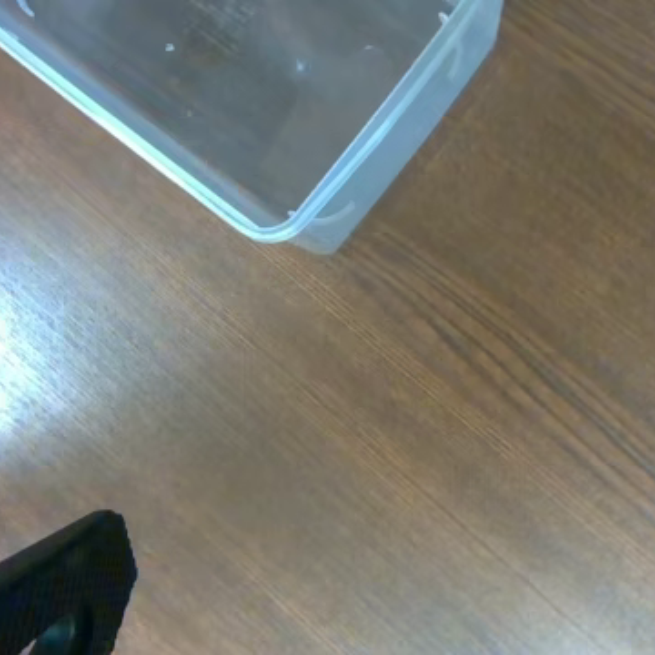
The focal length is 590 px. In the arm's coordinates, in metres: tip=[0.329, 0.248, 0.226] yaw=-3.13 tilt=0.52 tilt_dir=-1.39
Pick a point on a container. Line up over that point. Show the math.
Container: at (277, 99)
Going straight down, the gripper lands at: (450, 424)
Gap right in the image: about -0.103 m
Gap up in the image: about 0.192 m
Image right, in the arm's axes = (cos(yaw), sin(yaw)) = (cos(-3.13), sin(-3.13)) = (-1.000, -0.012)
Image up, in the arm's axes = (-sin(yaw), cos(yaw)) = (0.012, -1.000)
Move = gap right * image right + gap up * image up = -0.103 * (-1.000, -0.012) + 0.192 * (0.012, -1.000) = (0.105, -0.191) m
Goal = tip + move = (0.329, 0.248) + (0.105, -0.191) = (0.434, 0.057) m
Length of the move = sqrt(0.105^2 + (-0.191)^2) = 0.218 m
Already lined up (within 0.02 m)? 0.218 >= 0.02, so no
